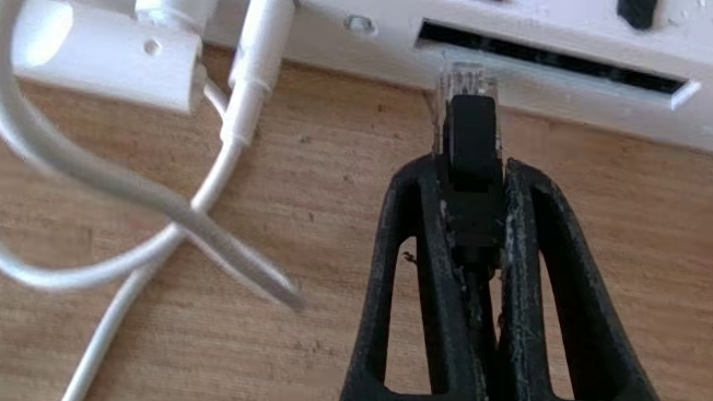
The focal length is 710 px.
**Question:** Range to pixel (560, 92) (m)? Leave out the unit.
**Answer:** 0.150

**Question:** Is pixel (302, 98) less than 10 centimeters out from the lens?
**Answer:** No.

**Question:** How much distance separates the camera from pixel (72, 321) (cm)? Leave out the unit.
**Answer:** 14.2

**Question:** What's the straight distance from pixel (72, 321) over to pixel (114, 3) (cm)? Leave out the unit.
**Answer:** 6.6

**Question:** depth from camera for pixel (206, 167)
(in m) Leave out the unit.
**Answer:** 0.154

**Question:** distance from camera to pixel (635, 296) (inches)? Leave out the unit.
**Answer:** 6.1

